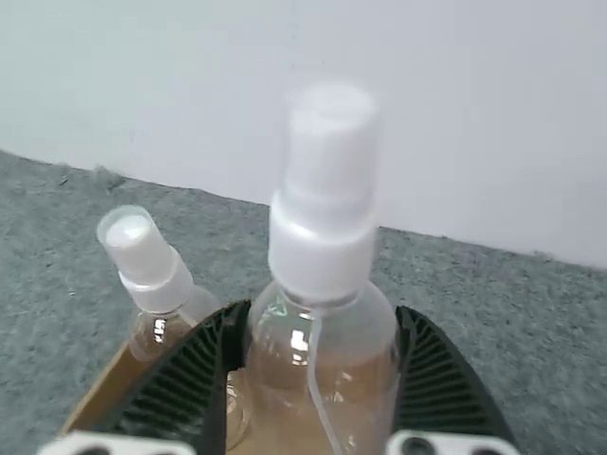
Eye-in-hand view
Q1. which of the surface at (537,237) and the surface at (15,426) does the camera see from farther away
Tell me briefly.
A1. It's the surface at (537,237).

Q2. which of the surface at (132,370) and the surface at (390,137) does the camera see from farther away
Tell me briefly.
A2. It's the surface at (390,137).

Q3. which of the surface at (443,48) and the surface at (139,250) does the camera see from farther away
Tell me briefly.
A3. It's the surface at (443,48).

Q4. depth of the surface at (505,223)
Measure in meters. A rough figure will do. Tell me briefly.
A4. The depth is 0.31m.

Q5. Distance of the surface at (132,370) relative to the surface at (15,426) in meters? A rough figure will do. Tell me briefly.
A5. They're about 0.09m apart.

